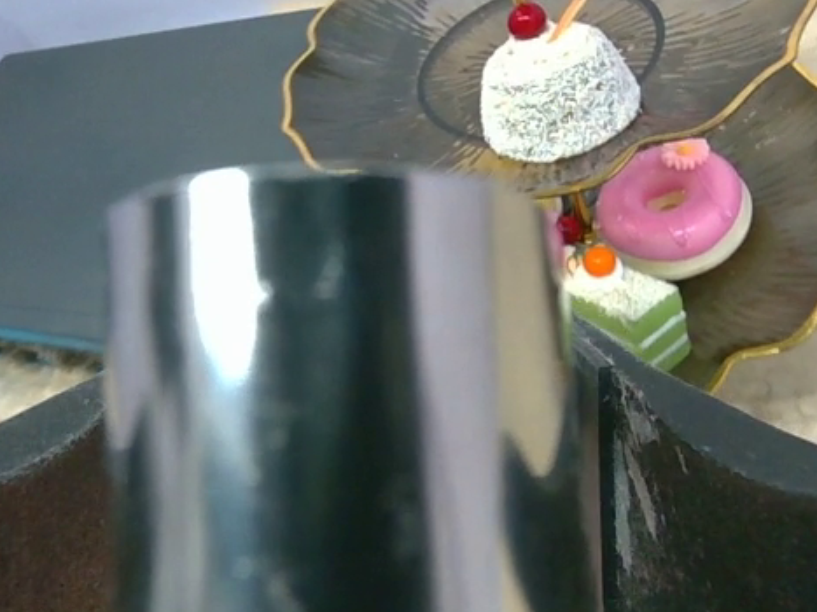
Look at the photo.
In the direction the gripper is pointing, how far off is the white frosted cake at (x=558, y=86)?
1) 55.8 cm
2) 10.9 cm
3) 32.3 cm
4) 18.8 cm
2
how far is the hand from the pink doughnut at (x=677, y=200) at the finger tips
1) 39.1 cm
2) 67.4 cm
3) 22.7 cm
3
Should the end effector go left or right so it's aligned with the white frosted cake at (x=558, y=86)?
1) right
2) left
1
